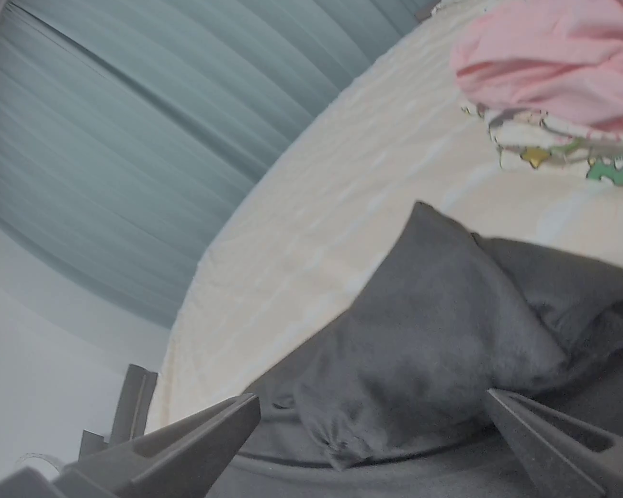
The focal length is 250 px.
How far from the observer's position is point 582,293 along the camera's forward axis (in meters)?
0.064

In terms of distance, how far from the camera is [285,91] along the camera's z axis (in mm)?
1185

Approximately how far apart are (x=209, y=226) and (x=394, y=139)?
60.84 inches

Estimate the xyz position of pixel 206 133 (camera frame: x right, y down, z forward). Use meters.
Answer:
(-0.589, -0.628, 1.294)

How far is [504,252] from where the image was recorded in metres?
0.109

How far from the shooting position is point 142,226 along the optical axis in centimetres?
160.5

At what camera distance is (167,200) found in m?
1.509

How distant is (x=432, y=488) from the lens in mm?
74

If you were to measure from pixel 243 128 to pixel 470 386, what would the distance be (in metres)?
1.466

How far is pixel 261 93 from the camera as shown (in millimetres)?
1186

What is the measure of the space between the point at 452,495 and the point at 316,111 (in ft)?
4.760

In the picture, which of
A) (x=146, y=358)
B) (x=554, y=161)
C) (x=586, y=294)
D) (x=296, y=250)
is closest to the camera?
(x=586, y=294)

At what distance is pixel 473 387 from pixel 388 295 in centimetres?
8.2

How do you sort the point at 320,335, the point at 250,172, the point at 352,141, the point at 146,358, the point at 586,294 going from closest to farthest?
the point at 586,294, the point at 320,335, the point at 352,141, the point at 250,172, the point at 146,358

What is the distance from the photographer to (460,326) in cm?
10.6

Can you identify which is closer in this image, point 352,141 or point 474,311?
point 474,311

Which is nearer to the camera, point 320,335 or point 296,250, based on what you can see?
point 320,335

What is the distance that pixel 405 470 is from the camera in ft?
0.292

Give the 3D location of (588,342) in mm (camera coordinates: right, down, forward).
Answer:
(108, 35, 55)

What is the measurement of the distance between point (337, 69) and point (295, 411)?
1.414 m

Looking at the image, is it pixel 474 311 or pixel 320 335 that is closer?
pixel 474 311

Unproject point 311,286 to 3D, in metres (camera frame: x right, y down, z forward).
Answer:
(-0.001, 0.040, 0.267)

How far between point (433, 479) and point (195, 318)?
30.00 inches
